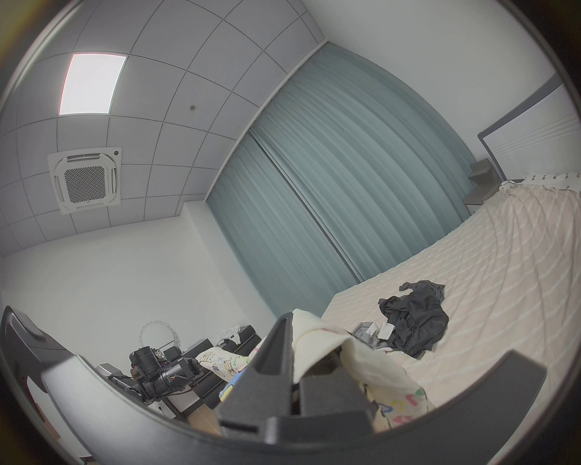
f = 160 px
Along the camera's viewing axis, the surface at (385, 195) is 4.5 feet out.
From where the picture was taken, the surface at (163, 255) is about 6.9 feet away.
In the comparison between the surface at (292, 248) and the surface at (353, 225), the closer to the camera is the surface at (353, 225).
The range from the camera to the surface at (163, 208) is 7.4 feet.
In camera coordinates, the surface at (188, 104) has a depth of 4.0 feet.
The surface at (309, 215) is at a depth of 6.0 feet.
